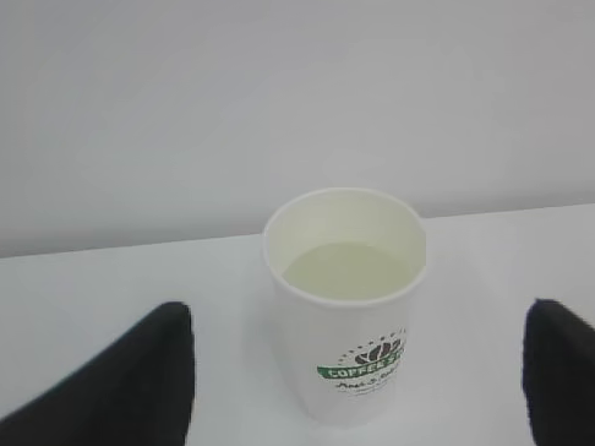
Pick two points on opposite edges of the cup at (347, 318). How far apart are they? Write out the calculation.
Real size: about 13.3 cm
Edges: (341, 189), (353, 424)
Apparent size = sqrt((353 - 341)^2 + (424 - 189)^2) = 235 px
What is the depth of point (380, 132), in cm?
46.7
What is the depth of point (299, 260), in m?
0.33
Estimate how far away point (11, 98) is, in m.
0.41
